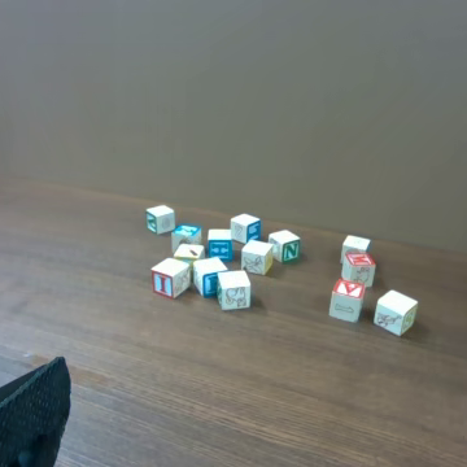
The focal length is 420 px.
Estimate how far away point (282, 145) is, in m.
0.611
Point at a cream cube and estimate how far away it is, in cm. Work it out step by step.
Location: (396, 310)
Edges: (378, 305), (413, 320)
Size in pixels = √((413 − 378)² + (320 − 305)²) = 38 px
Actual size ≈ 3.9 cm
Depth = focal length × actual size ÷ size in pixels = 420 × 3.9 ÷ 38 = 43.1 cm
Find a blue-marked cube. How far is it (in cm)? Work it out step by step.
Location: (208, 266)
Edges: (210, 258), (210, 296)
Size in pixels = 296 − 258 = 38 px
Actual size ≈ 4.1 cm
Depth = focal length × actual size ÷ size in pixels = 420 × 4.1 ÷ 38 = 45.3 cm
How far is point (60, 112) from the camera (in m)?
0.708
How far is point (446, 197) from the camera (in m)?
0.568
